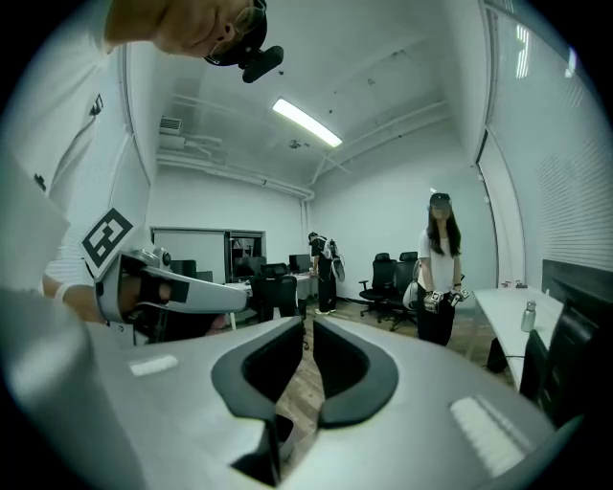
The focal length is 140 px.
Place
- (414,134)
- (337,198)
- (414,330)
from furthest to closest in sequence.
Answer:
1. (337,198)
2. (414,134)
3. (414,330)

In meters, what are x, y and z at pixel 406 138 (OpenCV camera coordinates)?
(2.037, -2.186, 2.138)

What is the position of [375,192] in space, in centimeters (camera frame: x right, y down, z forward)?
(149.0, -114.2, 275.6)

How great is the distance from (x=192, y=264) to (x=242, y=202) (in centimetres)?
160.7

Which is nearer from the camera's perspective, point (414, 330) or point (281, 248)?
point (414, 330)

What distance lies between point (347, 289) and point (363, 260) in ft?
2.736

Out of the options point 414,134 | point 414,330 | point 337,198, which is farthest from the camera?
point 337,198

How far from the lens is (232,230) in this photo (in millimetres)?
2723

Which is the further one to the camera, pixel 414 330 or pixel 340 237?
pixel 340 237

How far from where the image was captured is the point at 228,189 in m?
2.685

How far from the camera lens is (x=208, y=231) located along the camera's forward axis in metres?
2.461

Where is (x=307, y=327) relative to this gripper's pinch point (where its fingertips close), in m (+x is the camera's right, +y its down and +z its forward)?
(0.059, 1.298, 2.136)

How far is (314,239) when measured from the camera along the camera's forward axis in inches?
107.87

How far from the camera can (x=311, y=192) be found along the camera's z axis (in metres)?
3.619

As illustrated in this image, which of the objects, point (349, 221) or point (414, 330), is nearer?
point (414, 330)

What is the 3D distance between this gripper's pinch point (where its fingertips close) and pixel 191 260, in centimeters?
259.6

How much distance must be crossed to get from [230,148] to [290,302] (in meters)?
3.272

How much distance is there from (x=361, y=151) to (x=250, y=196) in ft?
8.660

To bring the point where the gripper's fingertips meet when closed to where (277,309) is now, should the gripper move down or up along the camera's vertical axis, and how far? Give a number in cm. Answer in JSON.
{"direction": "down", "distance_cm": 67.0}

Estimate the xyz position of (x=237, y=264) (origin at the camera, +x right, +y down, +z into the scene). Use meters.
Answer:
(-1.257, 0.324, 2.538)

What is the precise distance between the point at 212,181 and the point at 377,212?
341.8 cm

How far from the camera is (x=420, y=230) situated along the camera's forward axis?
2.154 m

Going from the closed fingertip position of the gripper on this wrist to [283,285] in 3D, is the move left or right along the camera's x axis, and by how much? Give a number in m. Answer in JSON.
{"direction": "left", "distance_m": 0.220}

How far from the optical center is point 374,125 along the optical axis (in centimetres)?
224.6

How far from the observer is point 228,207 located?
2684 millimetres

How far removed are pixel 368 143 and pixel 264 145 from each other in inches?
86.85

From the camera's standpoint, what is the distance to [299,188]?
3374mm
